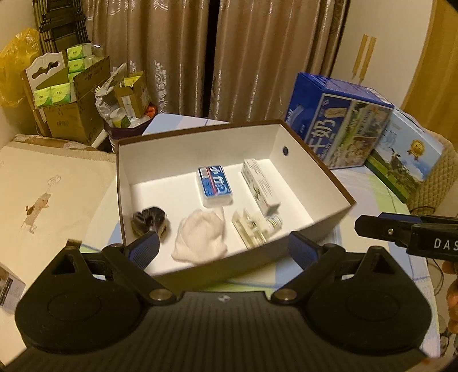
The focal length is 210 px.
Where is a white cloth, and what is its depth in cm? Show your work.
Position in the image: (200, 240)
Edges: (175, 238), (225, 234)
Span in the image = √((225 − 175)² + (238 − 234)²) = 50 px
Real span ≈ 7.9 cm
Depth = focal length × real span ÷ span in the image = 210 × 7.9 ÷ 50 = 33.2 cm
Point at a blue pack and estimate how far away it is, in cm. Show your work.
Position in the image: (215, 186)
Edges: (200, 189), (228, 183)
Span in the image = √((228 − 200)² + (189 − 183)²) = 29 px
Real span ≈ 5.4 cm
Depth = focal length × real span ÷ span in the image = 210 × 5.4 ÷ 29 = 39.1 cm
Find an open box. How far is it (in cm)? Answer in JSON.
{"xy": [315, 183], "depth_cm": 38.4}
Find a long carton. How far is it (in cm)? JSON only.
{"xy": [259, 186], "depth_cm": 40.5}
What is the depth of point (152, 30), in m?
1.140
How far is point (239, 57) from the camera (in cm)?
124.7
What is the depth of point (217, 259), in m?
0.215
